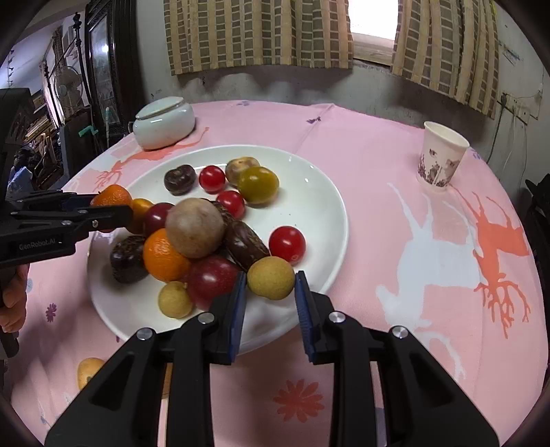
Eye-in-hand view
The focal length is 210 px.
> Where along the depth axis is the spot at pixel (318, 95), counting from the camera? Give it in inches. Number only.
31.1
> Using depth, how far is the spot at pixel (318, 95) from the spot at pixel (175, 126)? Give it in inches. Number only.
27.7
> What's the as-the-crow-flies distance from the spot at pixel (316, 136) to the spot at pixel (272, 164)? Give it in inches. Number only.
5.0
> Let me know the depth of the spot at pixel (175, 126). Give it in inches. Number only.
13.7
> What's the depth of the spot at pixel (207, 289) in this frame? Give it in inches. Number only.
4.9
